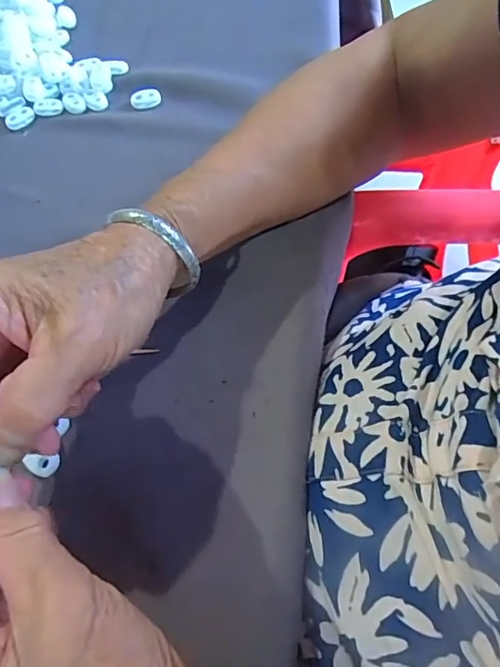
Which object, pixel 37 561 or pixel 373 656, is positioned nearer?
pixel 37 561

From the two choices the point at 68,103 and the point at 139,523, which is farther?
the point at 68,103

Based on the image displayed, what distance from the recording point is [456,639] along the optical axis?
0.20 meters

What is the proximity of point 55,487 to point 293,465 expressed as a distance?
12.1 cm

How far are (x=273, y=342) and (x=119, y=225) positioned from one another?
108mm

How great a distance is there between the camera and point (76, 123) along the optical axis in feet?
1.21

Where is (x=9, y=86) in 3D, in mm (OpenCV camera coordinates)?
(-186, -191, 380)

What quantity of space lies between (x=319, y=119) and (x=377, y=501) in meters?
0.20

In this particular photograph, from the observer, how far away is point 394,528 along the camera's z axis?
0.700 ft

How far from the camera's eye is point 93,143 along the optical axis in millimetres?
361

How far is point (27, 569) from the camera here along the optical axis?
15.8 centimetres

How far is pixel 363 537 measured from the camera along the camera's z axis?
0.22 m

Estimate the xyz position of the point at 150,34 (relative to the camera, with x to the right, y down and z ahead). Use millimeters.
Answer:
(-83, -250, 412)

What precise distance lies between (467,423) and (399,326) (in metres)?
0.09

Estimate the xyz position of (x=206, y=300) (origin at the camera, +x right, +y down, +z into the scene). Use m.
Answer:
(-0.026, -0.020, 0.295)

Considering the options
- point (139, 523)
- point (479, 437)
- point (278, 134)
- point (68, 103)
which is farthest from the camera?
point (68, 103)

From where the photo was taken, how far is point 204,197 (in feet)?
0.80

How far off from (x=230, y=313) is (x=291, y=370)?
1.97 inches

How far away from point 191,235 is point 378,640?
20.1 cm

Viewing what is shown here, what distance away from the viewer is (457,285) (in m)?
0.29

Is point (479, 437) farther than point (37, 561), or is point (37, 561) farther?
point (479, 437)

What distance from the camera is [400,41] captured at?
0.956 feet

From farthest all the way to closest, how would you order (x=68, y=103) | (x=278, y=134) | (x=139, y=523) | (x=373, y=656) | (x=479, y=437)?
(x=68, y=103) → (x=278, y=134) → (x=139, y=523) → (x=373, y=656) → (x=479, y=437)
